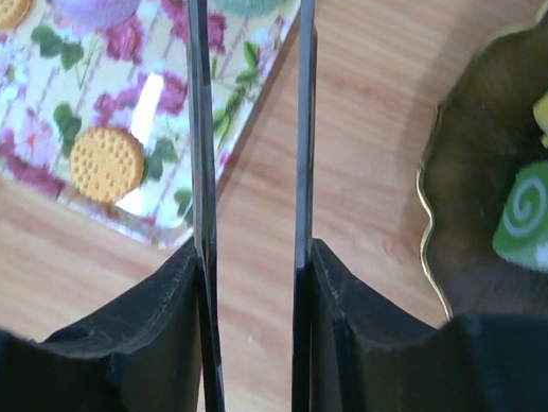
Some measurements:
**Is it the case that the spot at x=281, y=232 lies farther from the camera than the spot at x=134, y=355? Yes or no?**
yes

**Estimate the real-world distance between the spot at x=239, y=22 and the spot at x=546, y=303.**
26.0cm

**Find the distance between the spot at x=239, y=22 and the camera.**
27.9cm

